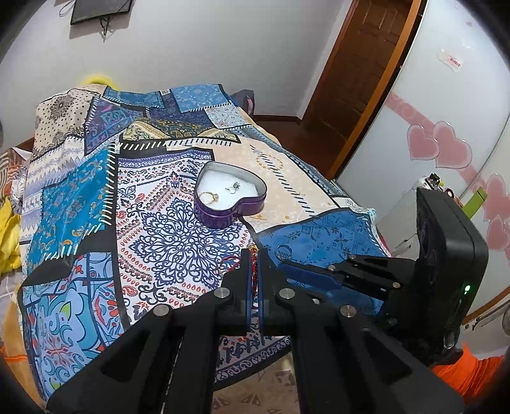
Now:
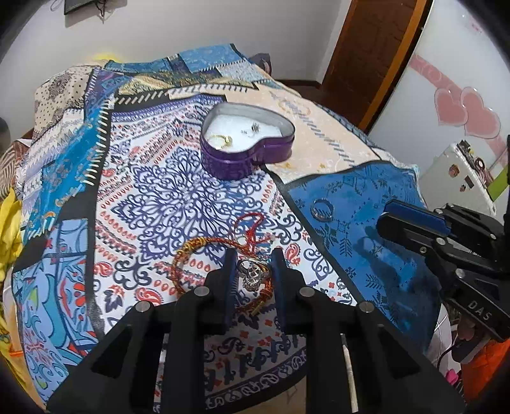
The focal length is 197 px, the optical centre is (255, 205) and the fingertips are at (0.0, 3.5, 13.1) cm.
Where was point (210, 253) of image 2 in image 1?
[204, 281]
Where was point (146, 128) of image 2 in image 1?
[148, 177]
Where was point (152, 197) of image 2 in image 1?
[158, 239]
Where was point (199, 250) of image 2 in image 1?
[197, 279]
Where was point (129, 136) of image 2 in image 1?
[134, 182]
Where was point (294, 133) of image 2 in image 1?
[266, 192]
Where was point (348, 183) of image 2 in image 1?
[305, 232]
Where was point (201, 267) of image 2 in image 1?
[199, 290]
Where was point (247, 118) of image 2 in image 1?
[230, 176]
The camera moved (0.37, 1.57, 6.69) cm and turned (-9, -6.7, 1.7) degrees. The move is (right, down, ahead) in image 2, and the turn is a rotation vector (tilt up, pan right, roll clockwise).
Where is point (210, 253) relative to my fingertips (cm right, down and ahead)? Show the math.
In image 1: (204, 281)
Lens distortion: too large to triangulate
Estimated depth ≈ 12.5 cm
Right of the camera ≈ -3.0 cm
Down from the camera ≈ 3.2 cm
From the fingertips = (right, down, depth) - fingertips = (-3.0, 3.2, 12.5) - (0.0, 3.5, 13.1) = (-3.0, -0.3, -0.6) cm
Is that point where the fingertips would close? maybe
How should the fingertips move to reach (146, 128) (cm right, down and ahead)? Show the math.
In image 1: (148, 177)
Lens distortion: too large to triangulate
Estimated depth ≈ 20.1 cm
Right of the camera ≈ -13.4 cm
Down from the camera ≈ -9.4 cm
From the fingertips = (right, down, depth) - fingertips = (-13.4, -9.4, 20.1) - (0.0, 3.5, 13.1) = (-13.4, -12.9, 7.0) cm
Is that point where the fingertips would close? no
